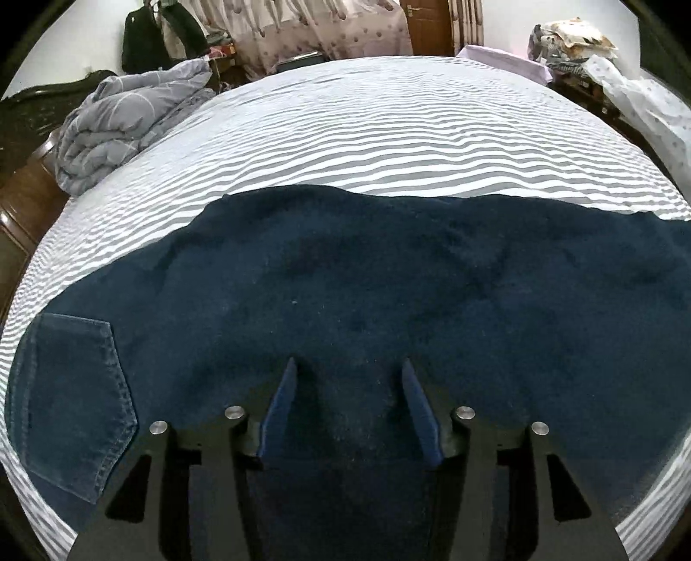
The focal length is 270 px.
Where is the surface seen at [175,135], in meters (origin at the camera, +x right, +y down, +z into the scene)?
(-0.444, -0.400, 0.499)

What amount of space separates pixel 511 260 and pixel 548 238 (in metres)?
0.038

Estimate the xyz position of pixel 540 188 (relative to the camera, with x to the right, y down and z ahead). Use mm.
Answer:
(167, -85, 169)

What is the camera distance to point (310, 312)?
0.124m

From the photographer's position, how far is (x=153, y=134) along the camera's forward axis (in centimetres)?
55.1

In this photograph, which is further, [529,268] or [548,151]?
[548,151]

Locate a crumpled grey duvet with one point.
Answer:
(125,121)

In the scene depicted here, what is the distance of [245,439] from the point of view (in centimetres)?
6.4

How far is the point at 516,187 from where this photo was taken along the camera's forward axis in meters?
0.169

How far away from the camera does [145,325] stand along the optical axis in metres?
0.135

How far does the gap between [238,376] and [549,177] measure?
290 mm

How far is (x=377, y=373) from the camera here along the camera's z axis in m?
0.105

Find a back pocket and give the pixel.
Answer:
[73,388]

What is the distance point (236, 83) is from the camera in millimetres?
2159

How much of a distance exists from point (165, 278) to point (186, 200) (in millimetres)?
135

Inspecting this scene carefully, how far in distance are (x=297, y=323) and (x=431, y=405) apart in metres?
0.071

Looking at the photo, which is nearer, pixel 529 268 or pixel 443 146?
pixel 529 268

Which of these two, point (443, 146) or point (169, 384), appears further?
point (443, 146)

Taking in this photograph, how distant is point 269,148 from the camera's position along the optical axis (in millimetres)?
275
